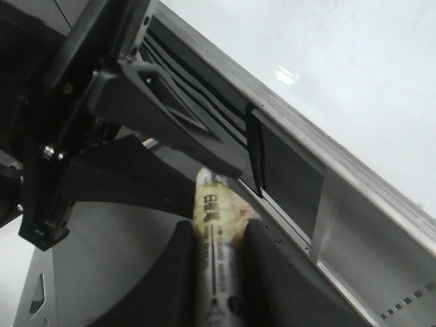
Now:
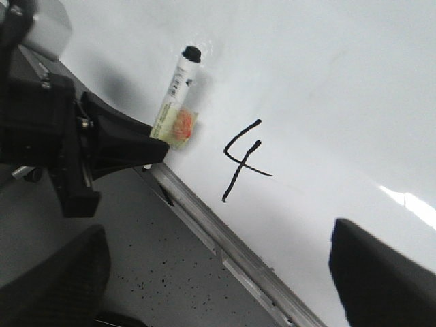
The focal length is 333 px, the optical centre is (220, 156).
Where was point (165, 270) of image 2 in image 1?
hidden
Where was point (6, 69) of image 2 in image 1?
moved
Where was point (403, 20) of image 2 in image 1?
out of view
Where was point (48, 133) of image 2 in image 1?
moved
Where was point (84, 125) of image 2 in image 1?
moved
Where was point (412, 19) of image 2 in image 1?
out of view
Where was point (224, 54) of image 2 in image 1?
out of view
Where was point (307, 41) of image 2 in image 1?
out of view
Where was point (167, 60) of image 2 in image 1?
out of view
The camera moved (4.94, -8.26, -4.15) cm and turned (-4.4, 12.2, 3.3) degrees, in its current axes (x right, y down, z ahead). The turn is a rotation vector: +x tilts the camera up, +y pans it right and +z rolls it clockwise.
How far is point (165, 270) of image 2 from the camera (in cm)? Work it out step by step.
Same point in image 1: hidden, so can't triangulate
Depth by eye ≈ 117.0 cm
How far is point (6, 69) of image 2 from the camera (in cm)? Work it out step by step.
Same point in image 1: it moved, so can't triangulate
Depth by eye ≈ 20.4 cm
